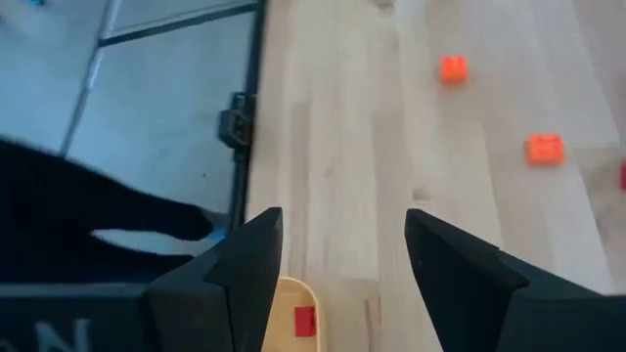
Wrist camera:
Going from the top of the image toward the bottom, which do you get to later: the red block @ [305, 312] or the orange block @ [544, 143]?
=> the red block
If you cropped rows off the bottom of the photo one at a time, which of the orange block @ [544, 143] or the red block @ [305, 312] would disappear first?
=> the red block
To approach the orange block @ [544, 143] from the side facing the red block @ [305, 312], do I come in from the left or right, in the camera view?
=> left
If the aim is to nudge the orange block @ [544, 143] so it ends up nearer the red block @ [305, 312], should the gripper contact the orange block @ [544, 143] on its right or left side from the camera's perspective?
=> right
